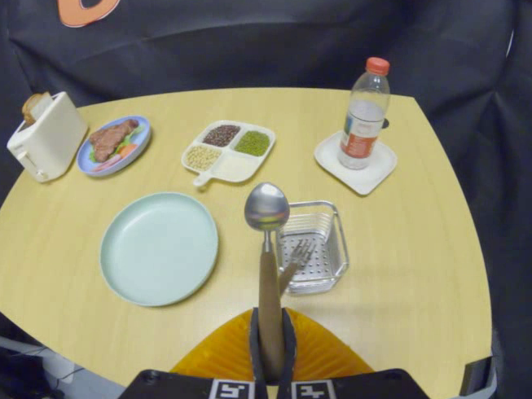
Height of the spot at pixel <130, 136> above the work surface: 2.6 centimeters
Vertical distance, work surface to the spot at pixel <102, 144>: 4.5 centimeters
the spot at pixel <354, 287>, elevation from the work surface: 0.0 centimeters
